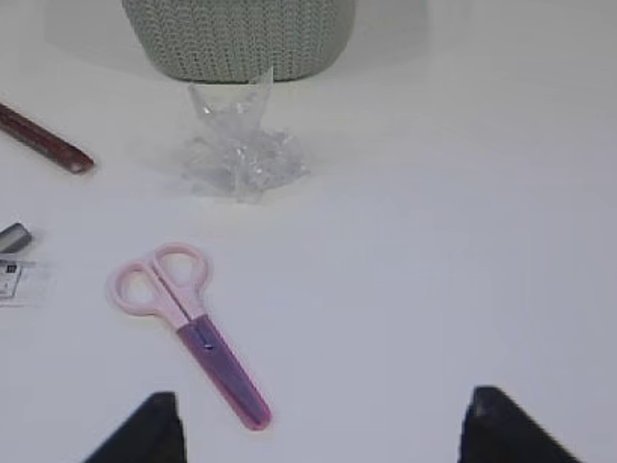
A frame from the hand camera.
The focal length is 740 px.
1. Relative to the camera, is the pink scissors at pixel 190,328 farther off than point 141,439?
Yes
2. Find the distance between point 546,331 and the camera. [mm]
About 385 millimetres
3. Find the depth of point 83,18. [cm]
About 56.0 centimetres
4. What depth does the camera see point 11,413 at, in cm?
About 36.3 centimetres
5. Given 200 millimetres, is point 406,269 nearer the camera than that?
No
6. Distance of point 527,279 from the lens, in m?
About 0.405 metres
